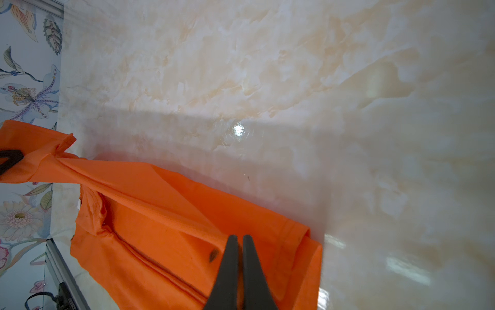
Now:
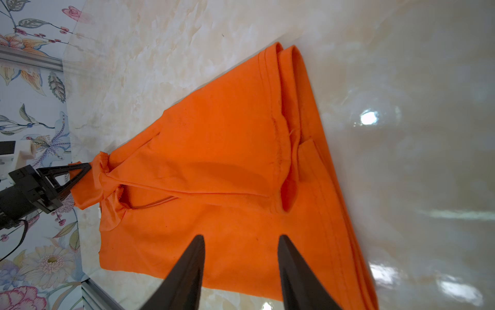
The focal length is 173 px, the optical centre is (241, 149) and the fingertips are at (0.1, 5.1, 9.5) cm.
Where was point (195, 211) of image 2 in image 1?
[176, 300]
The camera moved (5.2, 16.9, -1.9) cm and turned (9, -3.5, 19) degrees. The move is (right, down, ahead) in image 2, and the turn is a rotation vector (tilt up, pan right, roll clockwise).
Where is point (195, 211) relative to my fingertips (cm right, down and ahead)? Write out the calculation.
In image 1: (176, 300)
Lens distortion: small
With the camera's turn undone = (176, 300) rotated by (-9, 3.5, -19) degrees = (243, 368)
Parallax in y = 368 - 211 = 157 px
Pixels from centre = 368 - 149 = 219 px
Depth = (focal length * move down - pixels from centre * move ahead) / parallax = (173 * 16.9 - 219 * (-1.9)) / 157 = (2923.7 - (-416.1)) / 157 = 3339.8 / 157 = 21.3 cm
Right of the camera ~ -5.7 cm
Down from the camera ~ 7.2 cm
Offset = (right, down, depth) - fingertips = (-5.7, 7.2, 21.3) - (0.1, 5.1, 9.5) = (-5.8, 2.1, 11.8) cm
Would the fingertips close on that exact spot? no
